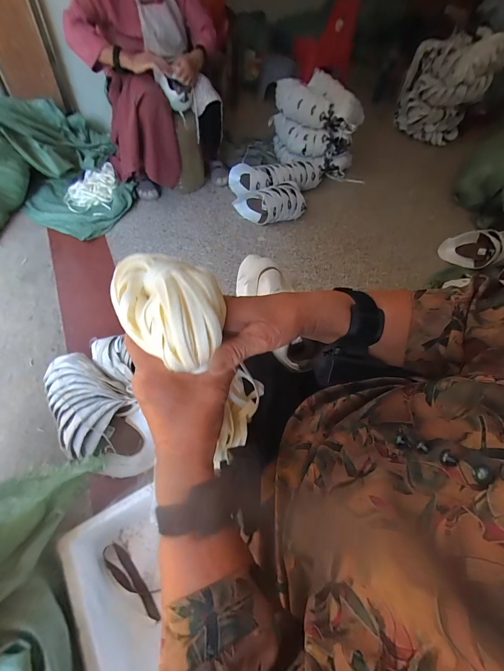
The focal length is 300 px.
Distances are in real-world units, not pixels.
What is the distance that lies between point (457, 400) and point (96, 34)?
1.796 metres

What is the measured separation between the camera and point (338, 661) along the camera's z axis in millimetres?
153

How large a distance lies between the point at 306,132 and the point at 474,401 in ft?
5.605

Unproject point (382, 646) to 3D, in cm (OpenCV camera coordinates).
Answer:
(6.8, 16.3, 15.9)

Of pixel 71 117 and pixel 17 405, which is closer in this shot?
pixel 17 405

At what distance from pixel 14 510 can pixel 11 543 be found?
0.215 ft

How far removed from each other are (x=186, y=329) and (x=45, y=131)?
1776 mm

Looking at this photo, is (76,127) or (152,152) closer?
(152,152)

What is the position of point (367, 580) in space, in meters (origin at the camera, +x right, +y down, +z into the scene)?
(0.069, 0.145, 0.180)

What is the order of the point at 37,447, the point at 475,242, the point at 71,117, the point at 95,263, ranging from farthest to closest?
the point at 71,117 → the point at 475,242 → the point at 95,263 → the point at 37,447

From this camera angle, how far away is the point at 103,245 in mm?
1286

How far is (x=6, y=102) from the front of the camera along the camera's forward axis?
56.93 inches

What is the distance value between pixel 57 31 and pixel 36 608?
7.567 ft

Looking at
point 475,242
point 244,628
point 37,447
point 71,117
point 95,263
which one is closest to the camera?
point 244,628

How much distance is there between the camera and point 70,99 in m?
1.737

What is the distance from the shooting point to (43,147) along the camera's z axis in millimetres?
1372

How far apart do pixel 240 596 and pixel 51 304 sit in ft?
3.846

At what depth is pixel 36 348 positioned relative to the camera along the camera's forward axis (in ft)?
3.251

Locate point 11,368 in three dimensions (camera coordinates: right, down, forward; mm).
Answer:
(-755, 103, 955)

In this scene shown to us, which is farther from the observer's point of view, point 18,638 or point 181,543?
point 18,638

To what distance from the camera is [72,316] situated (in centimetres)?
107.8

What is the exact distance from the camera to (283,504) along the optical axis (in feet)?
1.076

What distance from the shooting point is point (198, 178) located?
156.0 centimetres
